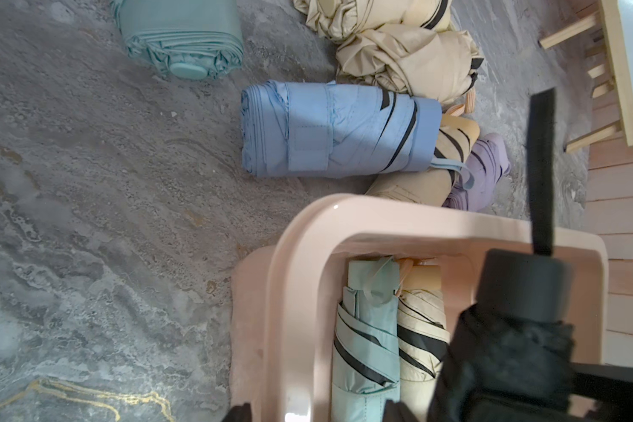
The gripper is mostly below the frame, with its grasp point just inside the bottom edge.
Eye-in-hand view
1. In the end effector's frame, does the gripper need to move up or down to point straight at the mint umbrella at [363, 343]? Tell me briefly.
Go down.
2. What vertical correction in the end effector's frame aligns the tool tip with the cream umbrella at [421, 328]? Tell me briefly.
You'd move 0.06 m down.
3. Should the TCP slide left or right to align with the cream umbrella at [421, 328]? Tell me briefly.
I'm going with right.
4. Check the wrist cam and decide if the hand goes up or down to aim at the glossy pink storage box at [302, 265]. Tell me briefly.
Up in the wrist-cam view.
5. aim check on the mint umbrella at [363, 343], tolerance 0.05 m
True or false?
False
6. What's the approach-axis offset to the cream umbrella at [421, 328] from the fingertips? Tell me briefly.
Approximately 0.11 m.
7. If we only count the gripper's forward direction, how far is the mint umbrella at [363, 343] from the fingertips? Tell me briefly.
Something like 0.09 m.
